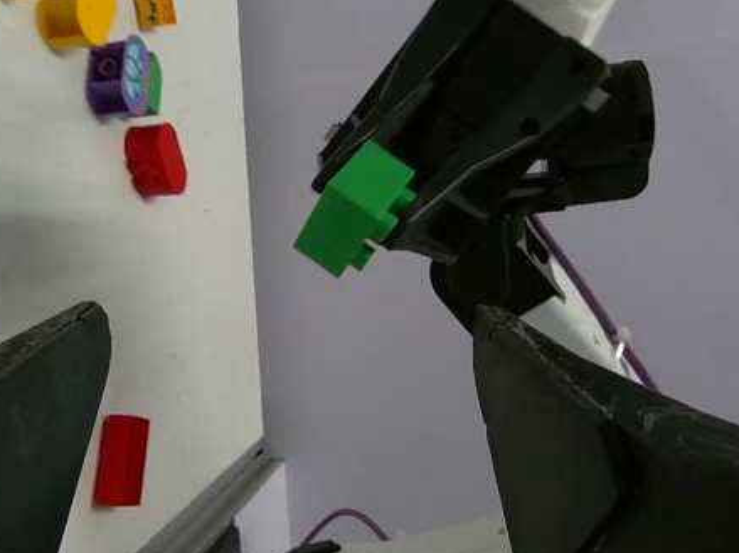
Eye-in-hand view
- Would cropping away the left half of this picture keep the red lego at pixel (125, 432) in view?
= no
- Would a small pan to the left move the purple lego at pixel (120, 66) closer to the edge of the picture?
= no
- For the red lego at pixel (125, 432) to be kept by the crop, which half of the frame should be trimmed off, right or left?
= right
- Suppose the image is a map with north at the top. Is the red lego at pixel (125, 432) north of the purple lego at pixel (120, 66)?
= no
